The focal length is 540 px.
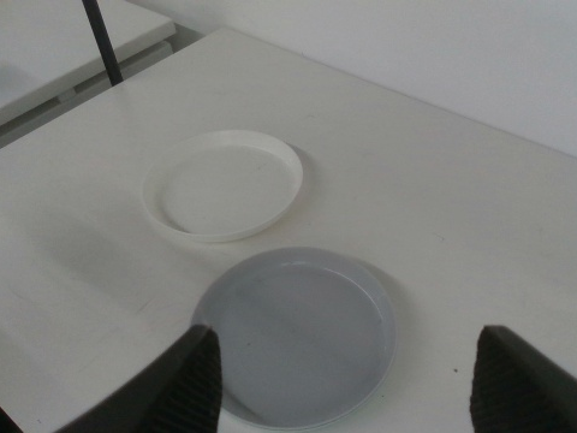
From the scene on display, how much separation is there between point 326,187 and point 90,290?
0.888ft

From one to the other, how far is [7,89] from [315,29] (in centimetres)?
46.4

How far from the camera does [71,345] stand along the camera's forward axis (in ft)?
1.705

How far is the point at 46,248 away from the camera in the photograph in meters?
0.610

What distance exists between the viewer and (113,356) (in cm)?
50.6

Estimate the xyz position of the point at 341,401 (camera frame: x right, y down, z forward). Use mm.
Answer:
(44, 151, 444)

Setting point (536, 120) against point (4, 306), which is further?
point (536, 120)

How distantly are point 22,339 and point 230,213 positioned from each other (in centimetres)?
23.4

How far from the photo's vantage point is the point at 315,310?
20.05 inches

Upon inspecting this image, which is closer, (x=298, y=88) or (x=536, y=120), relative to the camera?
(x=536, y=120)

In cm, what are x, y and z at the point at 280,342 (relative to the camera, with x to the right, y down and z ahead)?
(-0.7, 11.3, 49.1)

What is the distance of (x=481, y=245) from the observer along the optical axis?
54.0cm

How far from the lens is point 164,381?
89 mm

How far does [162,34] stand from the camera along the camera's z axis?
3.165 ft

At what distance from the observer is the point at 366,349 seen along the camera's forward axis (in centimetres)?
47.5

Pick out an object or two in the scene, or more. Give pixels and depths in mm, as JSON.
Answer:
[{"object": "grey dish", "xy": [296, 334], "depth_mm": 494}, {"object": "white dish", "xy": [224, 185], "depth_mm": 640}]

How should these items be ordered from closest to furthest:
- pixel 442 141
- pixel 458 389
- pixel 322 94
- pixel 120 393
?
pixel 120 393 < pixel 458 389 < pixel 442 141 < pixel 322 94

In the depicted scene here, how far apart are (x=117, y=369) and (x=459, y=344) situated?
30.5cm
